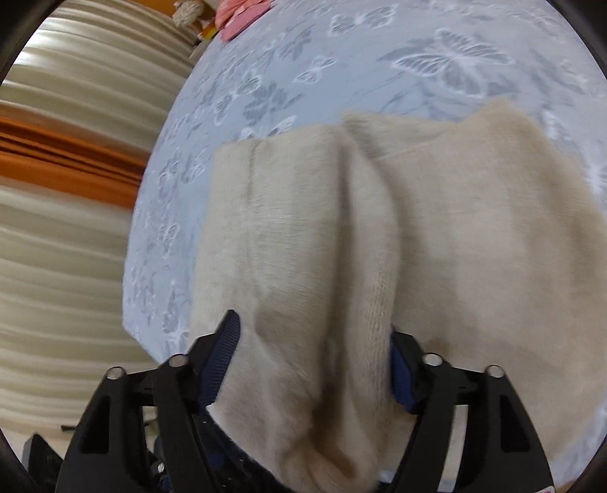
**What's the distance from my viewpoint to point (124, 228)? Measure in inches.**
About 42.9in

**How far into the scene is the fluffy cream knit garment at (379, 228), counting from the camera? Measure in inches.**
About 4.7in

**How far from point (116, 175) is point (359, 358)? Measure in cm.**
About 151.9cm

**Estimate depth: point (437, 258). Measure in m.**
About 0.122m

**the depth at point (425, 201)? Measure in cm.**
About 13.5cm

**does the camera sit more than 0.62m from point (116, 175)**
Yes

